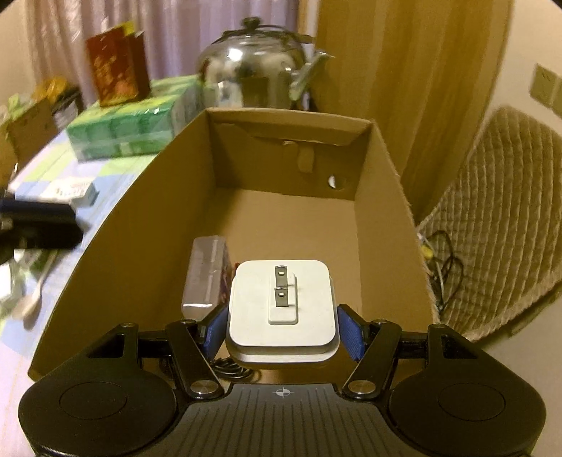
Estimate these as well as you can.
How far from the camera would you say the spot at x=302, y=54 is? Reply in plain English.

The depth is 16.3in.

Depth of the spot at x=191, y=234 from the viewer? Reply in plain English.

Around 12.4in.

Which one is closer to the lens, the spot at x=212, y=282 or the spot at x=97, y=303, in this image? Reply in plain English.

The spot at x=97, y=303.

